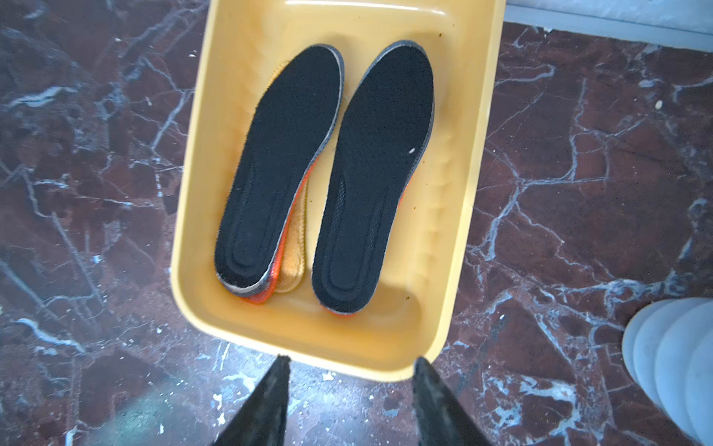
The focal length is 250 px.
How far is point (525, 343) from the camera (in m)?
0.255
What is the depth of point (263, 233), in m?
0.254
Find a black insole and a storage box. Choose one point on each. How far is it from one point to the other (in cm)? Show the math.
Black insole: at (384, 132), depth ≈ 23.5 cm
Storage box: at (258, 33), depth ≈ 27.6 cm
Offset across the image ≈ 17.6 cm
Depth offset = 27.6 − 23.5 = 4.1 cm
Total distance = √(offset across the image² + depth offset²) = √(17.6² + 4.1²) = 18.1 cm
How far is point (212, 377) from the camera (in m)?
0.303
